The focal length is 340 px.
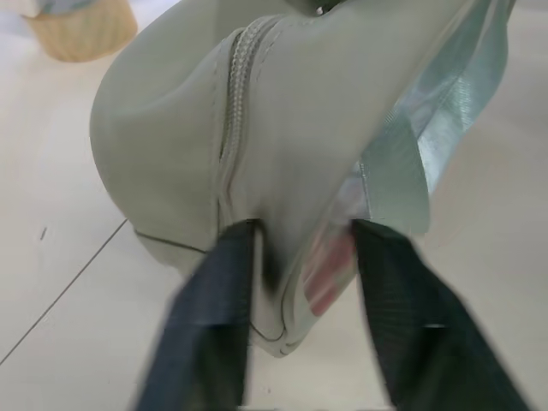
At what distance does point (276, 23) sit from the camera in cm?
9.6

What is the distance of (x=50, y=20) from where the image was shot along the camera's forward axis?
32.6 centimetres

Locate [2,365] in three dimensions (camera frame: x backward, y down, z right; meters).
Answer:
(-0.199, 0.095, -0.163)

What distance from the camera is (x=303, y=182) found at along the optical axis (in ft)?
0.290

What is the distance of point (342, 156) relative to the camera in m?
0.082

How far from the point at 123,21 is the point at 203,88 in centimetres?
34.5

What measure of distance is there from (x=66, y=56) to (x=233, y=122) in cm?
35.9

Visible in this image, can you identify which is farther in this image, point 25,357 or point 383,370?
point 25,357

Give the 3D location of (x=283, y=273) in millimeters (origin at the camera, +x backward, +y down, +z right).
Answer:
(-103, 20, 3)

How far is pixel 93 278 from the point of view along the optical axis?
8.81 inches

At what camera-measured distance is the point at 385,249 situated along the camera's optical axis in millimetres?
79

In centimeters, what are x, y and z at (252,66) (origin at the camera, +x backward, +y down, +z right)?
(-9.5, -4.0, -0.6)

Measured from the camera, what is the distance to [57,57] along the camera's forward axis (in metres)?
0.360

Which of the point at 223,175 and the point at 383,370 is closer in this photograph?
the point at 383,370

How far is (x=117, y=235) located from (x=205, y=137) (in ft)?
0.558

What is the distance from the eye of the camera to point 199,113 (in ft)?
0.315

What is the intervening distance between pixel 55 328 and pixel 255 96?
0.205m

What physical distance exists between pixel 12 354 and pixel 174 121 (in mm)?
203

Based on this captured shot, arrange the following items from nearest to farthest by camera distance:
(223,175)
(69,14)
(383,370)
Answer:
1. (383,370)
2. (223,175)
3. (69,14)

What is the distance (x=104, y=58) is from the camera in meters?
0.360

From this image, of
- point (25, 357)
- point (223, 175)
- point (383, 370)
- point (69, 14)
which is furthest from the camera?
point (69, 14)

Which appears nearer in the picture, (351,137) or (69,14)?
(351,137)

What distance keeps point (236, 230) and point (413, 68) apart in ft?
0.203
